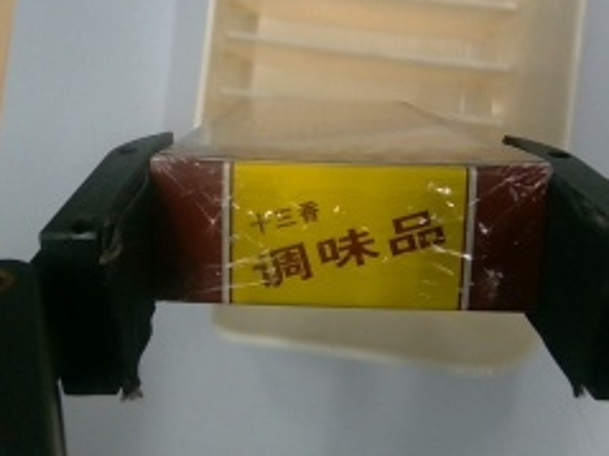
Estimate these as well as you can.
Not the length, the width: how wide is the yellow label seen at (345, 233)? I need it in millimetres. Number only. 21
